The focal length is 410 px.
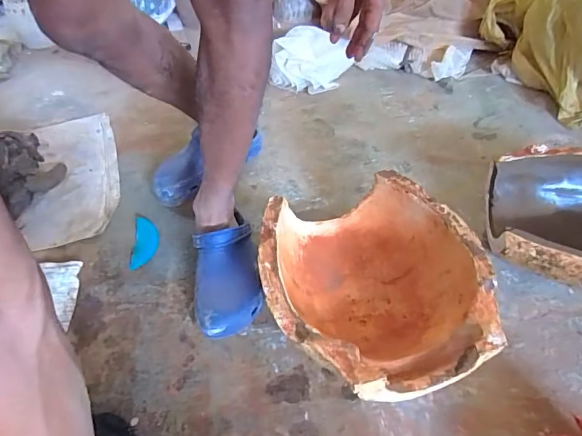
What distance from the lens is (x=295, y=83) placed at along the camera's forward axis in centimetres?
113.9

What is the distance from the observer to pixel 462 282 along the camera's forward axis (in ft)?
1.939

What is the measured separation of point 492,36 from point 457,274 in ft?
2.981

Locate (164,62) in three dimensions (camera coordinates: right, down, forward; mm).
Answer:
(-193, -237, 629)

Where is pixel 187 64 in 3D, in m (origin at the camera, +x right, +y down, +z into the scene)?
(-0.168, -0.248, 0.666)

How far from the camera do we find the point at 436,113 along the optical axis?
1.075 metres

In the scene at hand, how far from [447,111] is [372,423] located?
2.720ft

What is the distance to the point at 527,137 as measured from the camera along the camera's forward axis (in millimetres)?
987

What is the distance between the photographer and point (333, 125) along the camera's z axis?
3.415 feet

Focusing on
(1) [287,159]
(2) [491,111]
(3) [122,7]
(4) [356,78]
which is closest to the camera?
(3) [122,7]

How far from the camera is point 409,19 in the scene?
4.149 ft

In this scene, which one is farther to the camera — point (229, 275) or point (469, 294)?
point (229, 275)

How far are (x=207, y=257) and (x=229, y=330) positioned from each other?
11.9 centimetres

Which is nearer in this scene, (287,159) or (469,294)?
(469,294)

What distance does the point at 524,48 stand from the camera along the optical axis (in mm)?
1146

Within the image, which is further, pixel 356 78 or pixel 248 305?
pixel 356 78

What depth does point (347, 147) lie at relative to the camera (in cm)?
100.0

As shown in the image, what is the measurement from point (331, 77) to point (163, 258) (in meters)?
0.754

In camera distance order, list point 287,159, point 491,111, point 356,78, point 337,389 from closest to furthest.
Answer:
point 337,389
point 287,159
point 491,111
point 356,78

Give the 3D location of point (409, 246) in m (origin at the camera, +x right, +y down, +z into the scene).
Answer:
(0.195, 0.047, 0.677)

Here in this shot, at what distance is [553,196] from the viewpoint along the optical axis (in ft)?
2.454

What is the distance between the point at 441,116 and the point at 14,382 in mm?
1051

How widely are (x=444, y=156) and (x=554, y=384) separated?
21.16 inches
